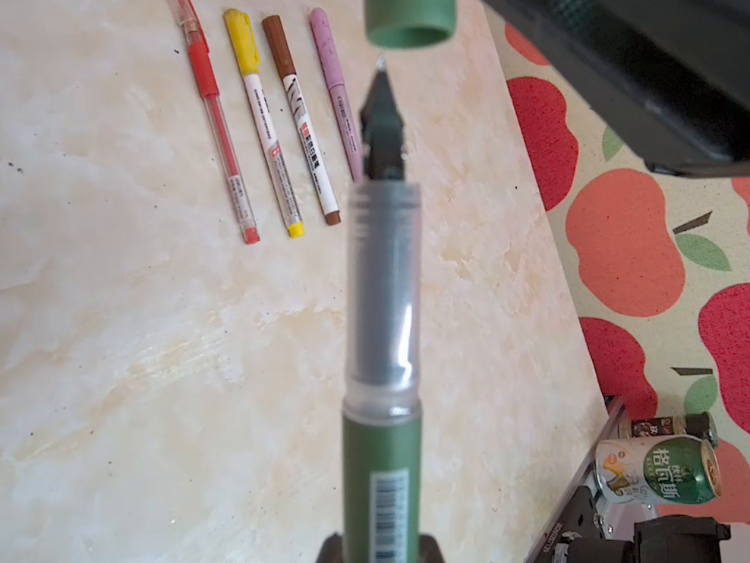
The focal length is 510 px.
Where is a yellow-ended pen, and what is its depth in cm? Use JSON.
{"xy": [237, 22], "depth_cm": 32.4}
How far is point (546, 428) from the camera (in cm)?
52.7
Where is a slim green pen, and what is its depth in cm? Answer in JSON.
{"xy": [379, 405], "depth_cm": 6.9}
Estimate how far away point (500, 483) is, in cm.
44.0
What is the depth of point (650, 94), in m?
0.088
